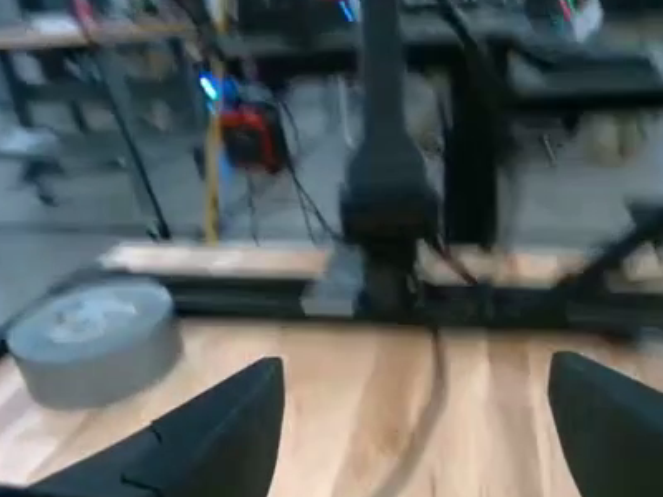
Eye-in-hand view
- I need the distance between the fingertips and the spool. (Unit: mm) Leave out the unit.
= 406
